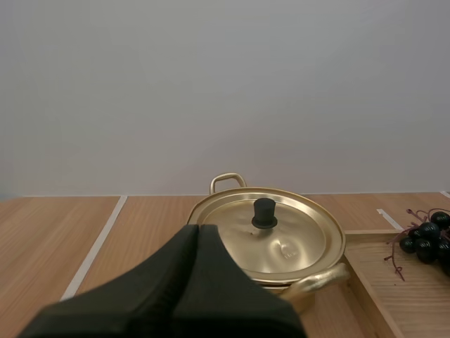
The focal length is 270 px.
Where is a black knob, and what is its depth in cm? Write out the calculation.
Pixel: (264, 220)
Edges: (264, 198), (264, 228)
Size in the image = 228 − 198 = 30 px
Physical size ≈ 3.2 cm
Distance = focal length × physical size ÷ size in the image = 270 × 3.2 ÷ 30 = 28.8 cm
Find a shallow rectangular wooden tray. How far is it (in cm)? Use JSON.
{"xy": [411, 308], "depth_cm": 27.5}
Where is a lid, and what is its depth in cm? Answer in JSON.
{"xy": [278, 235], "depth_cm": 27.6}
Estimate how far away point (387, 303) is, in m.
0.279
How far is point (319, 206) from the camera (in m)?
0.329
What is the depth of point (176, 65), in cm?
40.8
